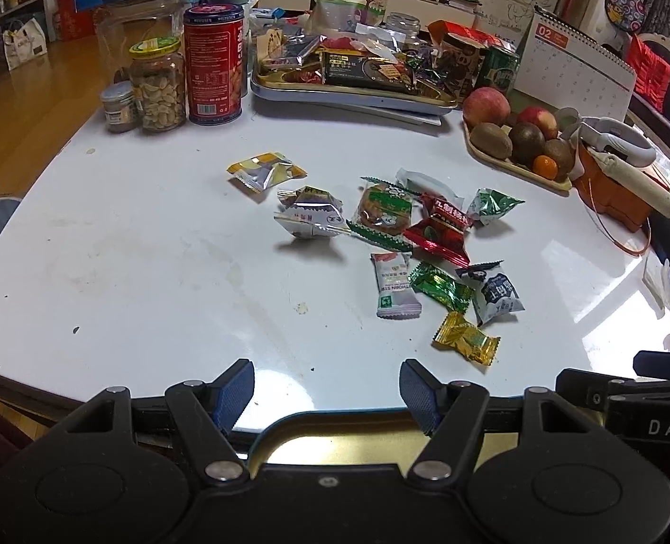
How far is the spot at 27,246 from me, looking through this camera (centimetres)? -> 26.4
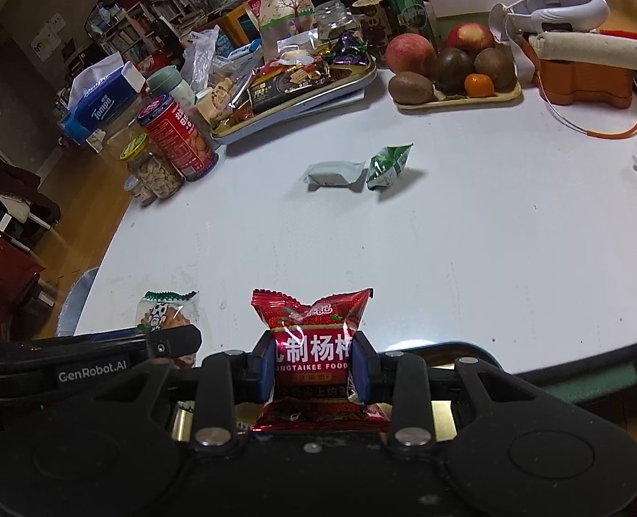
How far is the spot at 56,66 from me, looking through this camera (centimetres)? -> 241.4
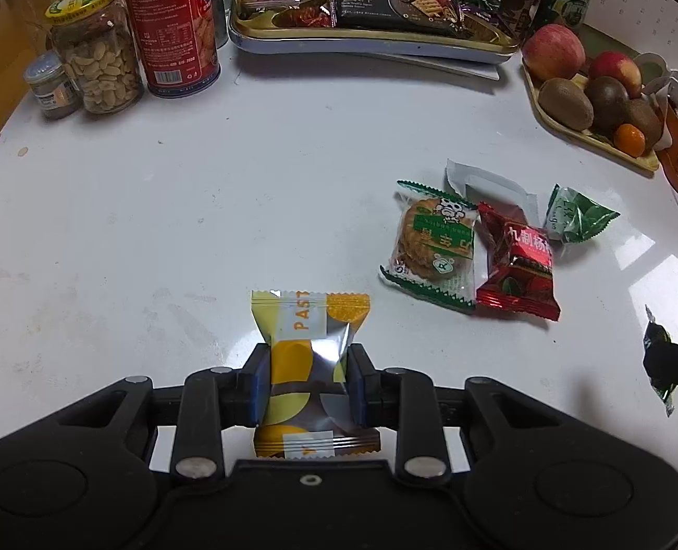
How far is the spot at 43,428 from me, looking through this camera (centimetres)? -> 5.8
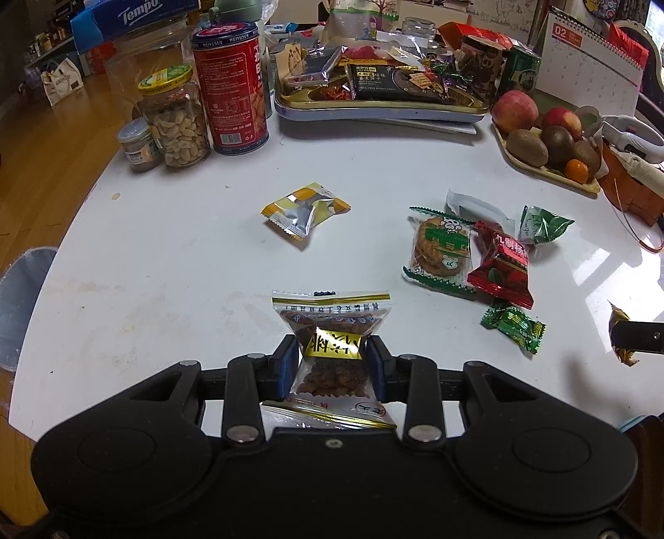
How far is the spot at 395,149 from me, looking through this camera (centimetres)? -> 36.4
